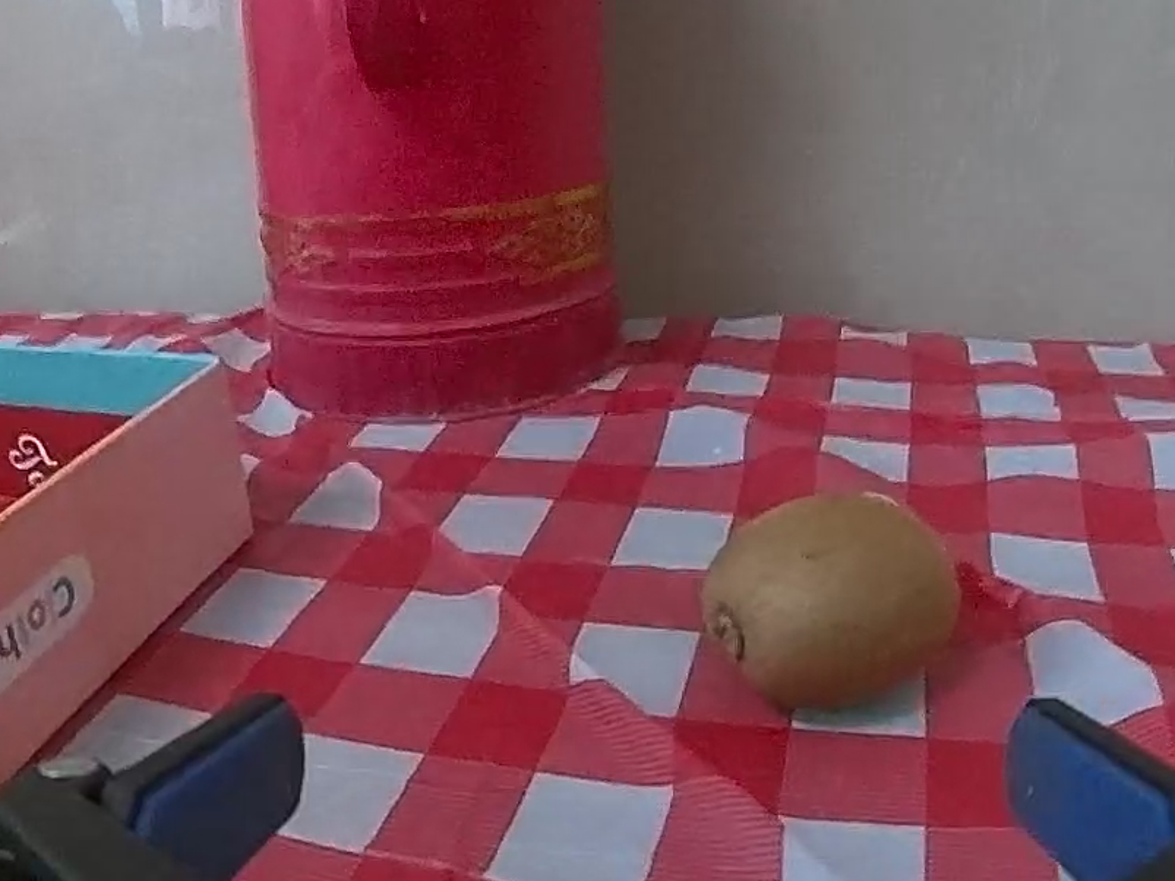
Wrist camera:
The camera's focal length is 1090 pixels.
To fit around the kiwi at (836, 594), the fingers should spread 0.052 m.
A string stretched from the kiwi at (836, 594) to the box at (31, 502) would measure 0.178 m.
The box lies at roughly 0.215 m from the camera.
